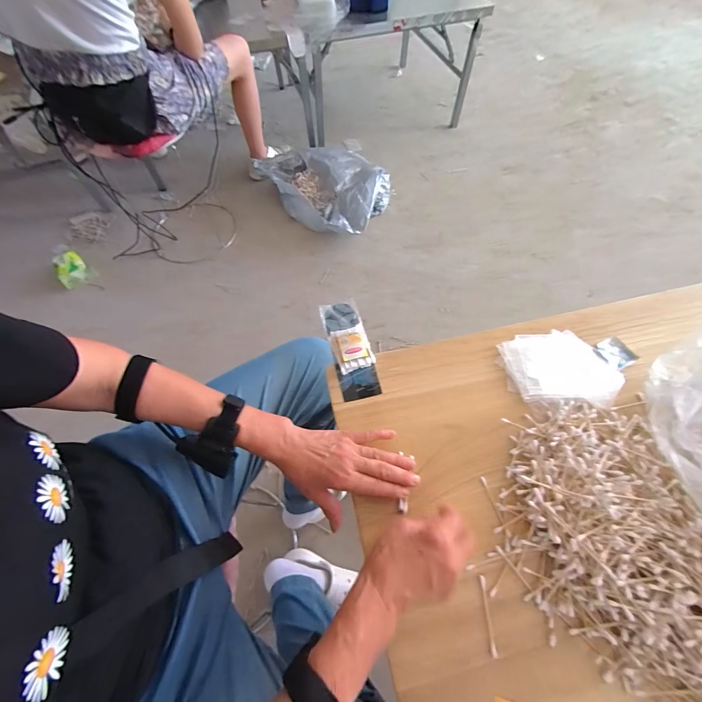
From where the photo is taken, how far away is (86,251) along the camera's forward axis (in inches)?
50.51

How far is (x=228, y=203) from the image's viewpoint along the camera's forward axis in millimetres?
1434

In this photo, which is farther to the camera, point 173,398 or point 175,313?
point 175,313

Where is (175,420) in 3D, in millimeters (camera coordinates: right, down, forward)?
(-196, 78, 358)

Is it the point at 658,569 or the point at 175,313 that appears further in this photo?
the point at 175,313

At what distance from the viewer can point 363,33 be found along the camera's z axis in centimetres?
120.9

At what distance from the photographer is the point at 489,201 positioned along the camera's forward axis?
142.8cm

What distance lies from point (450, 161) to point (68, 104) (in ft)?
4.813

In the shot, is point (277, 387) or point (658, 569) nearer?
point (658, 569)

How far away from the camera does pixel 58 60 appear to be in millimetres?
724

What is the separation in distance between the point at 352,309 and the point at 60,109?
94.3cm

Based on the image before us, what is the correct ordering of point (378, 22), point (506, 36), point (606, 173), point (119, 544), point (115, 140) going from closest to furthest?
point (119, 544), point (115, 140), point (378, 22), point (606, 173), point (506, 36)

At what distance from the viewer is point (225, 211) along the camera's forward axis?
142.1 cm

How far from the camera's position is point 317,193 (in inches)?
53.48

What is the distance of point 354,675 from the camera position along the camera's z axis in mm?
259

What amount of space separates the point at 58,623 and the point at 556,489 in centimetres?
47.1

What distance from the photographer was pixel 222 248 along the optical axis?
1332 millimetres

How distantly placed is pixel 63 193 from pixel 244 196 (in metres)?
0.748

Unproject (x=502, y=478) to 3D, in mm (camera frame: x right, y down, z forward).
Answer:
(202, 171, 427)

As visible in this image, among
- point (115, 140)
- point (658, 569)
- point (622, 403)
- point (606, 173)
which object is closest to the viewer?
point (658, 569)

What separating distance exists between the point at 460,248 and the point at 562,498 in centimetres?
110.5

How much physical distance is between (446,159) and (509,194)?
1.241ft

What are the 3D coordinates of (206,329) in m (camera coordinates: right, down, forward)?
(-0.525, -0.076, 1.159)
